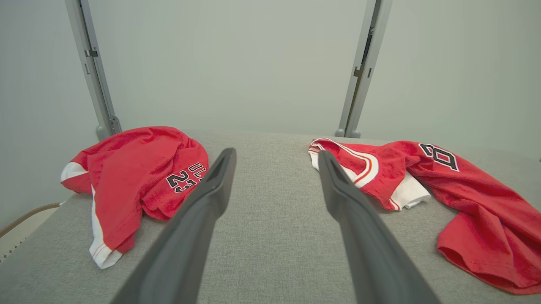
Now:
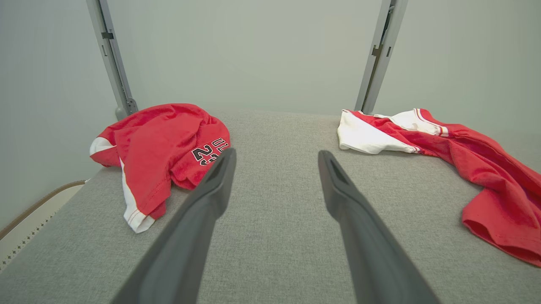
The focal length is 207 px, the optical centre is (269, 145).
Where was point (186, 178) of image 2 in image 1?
[157, 208]
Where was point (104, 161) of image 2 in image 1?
[75, 188]
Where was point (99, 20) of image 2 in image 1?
[82, 38]
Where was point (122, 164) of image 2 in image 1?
[93, 192]
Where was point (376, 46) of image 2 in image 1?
[357, 68]
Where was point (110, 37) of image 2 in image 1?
[95, 55]
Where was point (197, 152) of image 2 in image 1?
[172, 178]
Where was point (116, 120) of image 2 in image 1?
[95, 141]
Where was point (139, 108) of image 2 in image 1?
[121, 126]
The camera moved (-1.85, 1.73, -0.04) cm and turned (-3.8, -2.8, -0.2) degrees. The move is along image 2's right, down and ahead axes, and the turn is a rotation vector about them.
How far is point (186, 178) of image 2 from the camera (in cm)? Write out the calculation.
Match in image 1: (157, 208)
Lens distortion: small
Corrected for the turn = (157, 208) rotated by (3.8, 2.8, 0.2) degrees = (171, 192)
Shift in x = 171 - 186 = -15 px
Pixels from centre = 171 - 269 = -98 px
Depth = (focal length * move right - pixels from centre * move ahead) / shift = (207 * (-1.85) - (-98) * (-0.04)) / (-15) = (-382.95 - 3.92) / (-15) = -386.87 / (-15) = 25.8 cm
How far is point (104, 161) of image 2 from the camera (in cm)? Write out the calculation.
Match in image 1: (75, 188)
Lens distortion: too large to triangulate
Depth ≈ 30.6 cm
